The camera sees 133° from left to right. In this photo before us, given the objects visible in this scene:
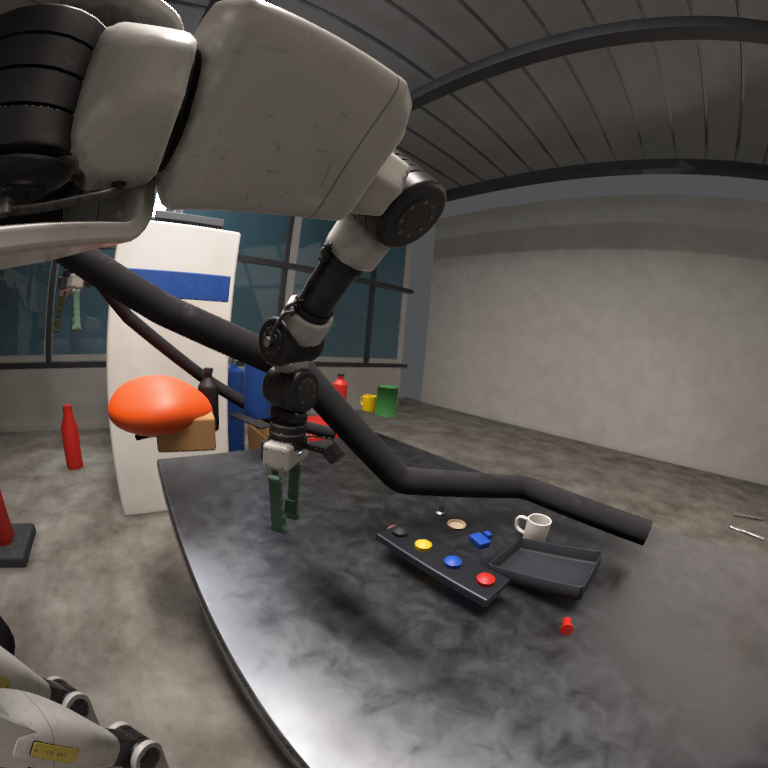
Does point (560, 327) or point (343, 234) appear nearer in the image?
point (343, 234)

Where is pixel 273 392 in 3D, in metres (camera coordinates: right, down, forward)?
(-0.177, 0.014, 0.510)

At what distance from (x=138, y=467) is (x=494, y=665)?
222.1 cm

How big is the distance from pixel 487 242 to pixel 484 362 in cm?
240.4

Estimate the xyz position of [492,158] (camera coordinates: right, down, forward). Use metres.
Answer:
(1.526, -3.173, 3.728)

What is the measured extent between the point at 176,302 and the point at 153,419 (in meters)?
0.356

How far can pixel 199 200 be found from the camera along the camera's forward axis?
0.170 m

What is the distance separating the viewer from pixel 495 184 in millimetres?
3824

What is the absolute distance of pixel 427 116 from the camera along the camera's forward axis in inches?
117.94

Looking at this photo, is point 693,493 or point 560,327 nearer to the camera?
point 693,493

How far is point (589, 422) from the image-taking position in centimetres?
462.9

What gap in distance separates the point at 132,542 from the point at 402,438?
3.454 m

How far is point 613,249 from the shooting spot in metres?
4.131

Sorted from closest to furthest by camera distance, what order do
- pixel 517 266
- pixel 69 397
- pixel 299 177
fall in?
pixel 299 177, pixel 69 397, pixel 517 266

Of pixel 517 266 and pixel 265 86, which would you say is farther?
pixel 517 266

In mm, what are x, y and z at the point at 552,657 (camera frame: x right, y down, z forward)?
(283, 460, 369)

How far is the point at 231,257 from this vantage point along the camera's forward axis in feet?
6.369

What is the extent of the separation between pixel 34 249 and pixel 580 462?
464.6cm

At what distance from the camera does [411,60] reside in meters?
2.057

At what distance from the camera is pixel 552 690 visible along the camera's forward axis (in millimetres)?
300

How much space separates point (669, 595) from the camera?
1.441 feet

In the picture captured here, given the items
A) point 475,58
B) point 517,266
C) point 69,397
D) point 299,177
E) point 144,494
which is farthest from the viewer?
point 517,266

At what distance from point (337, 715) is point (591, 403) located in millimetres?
5509
